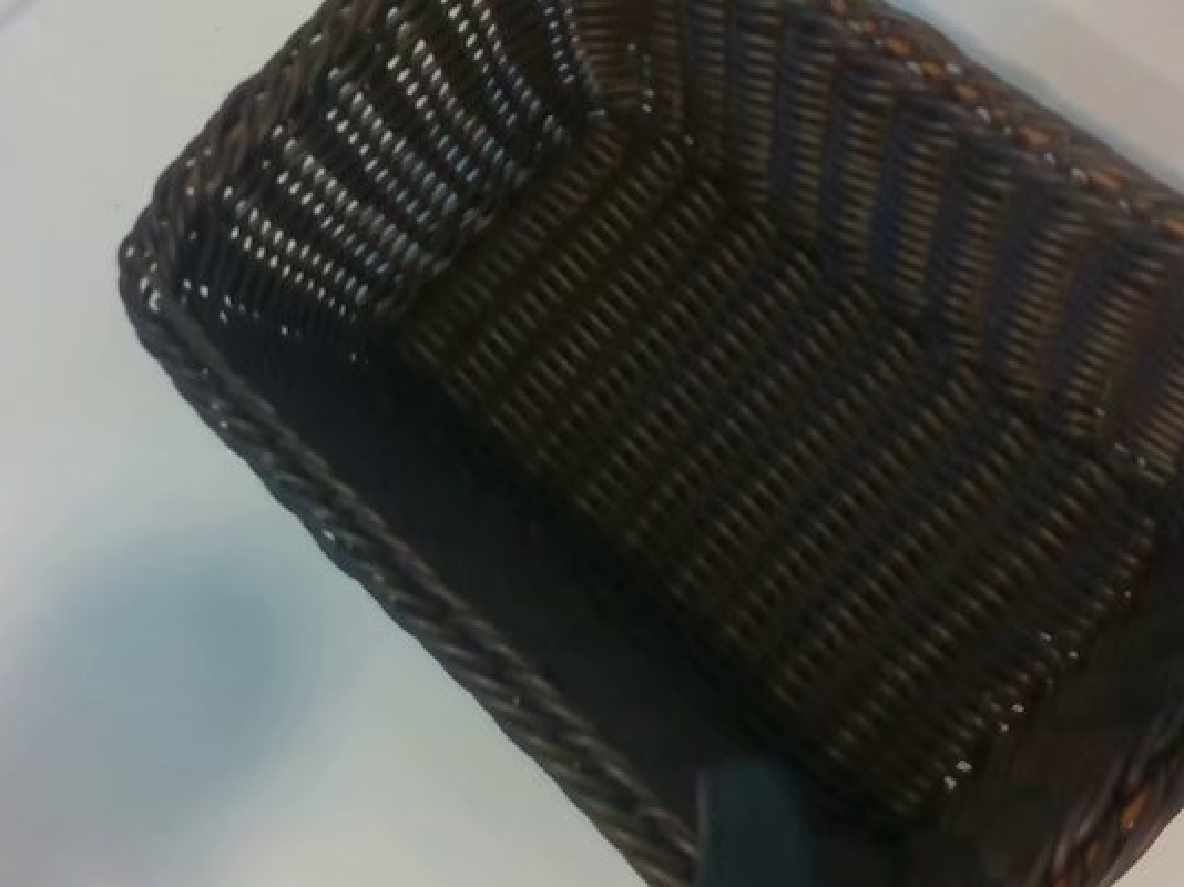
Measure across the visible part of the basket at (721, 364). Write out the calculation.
Physical size ~ 19.8 cm
Edge pixels: (468, 689), (1052, 116)
Apparent size = sqrt((1052 - 468)**2 + (689 - 116)**2) = 818 px
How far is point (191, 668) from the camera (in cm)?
37.6
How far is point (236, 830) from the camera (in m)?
0.35
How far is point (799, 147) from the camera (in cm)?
34.2
